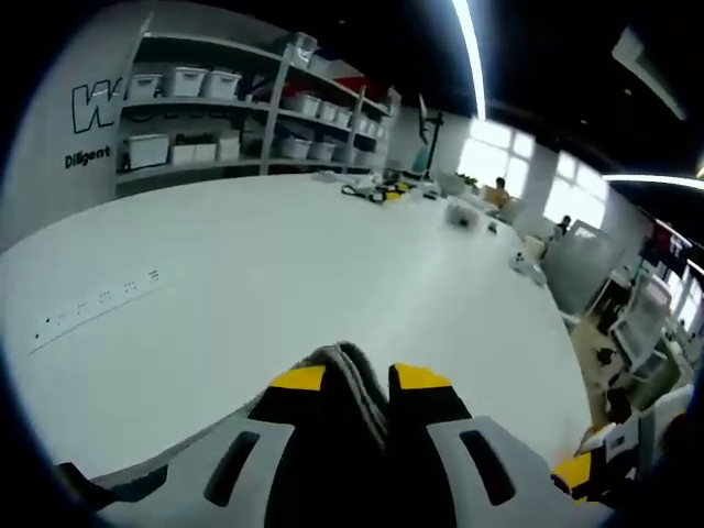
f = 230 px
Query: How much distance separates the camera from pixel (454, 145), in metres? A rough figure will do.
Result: Somewhere near 4.66 m.
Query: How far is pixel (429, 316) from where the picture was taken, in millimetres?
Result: 290 mm or so.
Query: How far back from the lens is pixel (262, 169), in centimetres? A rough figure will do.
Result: The depth is 207 cm.
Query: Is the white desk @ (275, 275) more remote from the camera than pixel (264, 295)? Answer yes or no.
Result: yes
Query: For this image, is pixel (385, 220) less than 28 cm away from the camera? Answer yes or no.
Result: no
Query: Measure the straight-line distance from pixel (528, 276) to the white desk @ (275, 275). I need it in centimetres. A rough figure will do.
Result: I get 62 cm.
